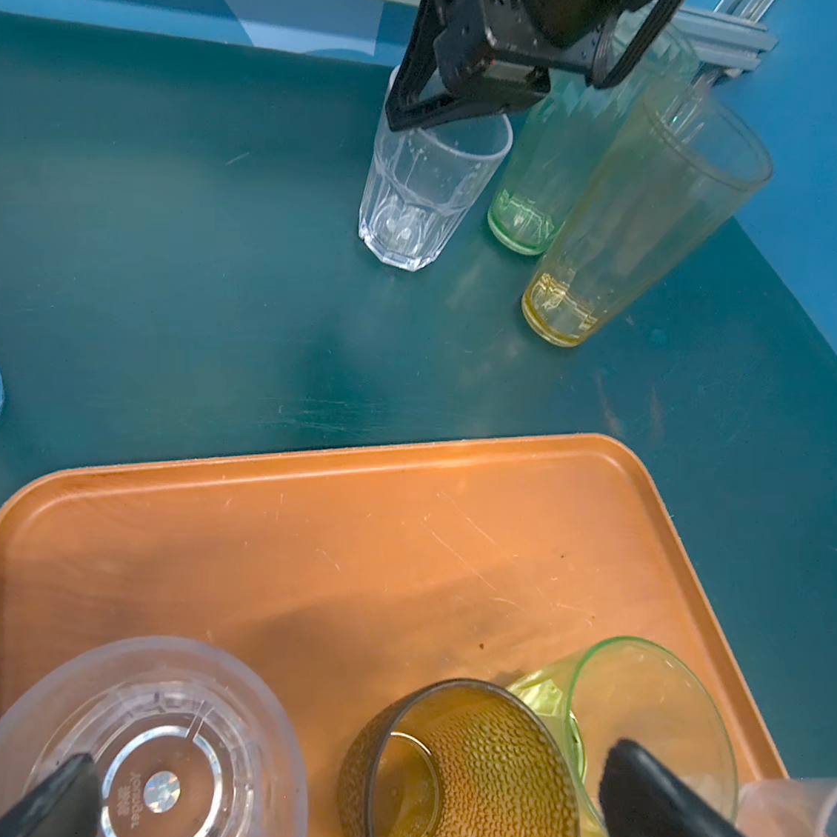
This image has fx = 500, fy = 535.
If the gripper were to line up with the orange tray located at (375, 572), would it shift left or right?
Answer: Right.
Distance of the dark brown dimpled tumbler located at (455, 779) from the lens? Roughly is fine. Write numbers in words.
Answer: Twenty-one centimetres.
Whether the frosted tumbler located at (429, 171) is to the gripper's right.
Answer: Yes.
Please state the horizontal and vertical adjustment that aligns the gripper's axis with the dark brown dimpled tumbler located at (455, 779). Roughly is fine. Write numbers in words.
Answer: Right: five centimetres / down: eleven centimetres.
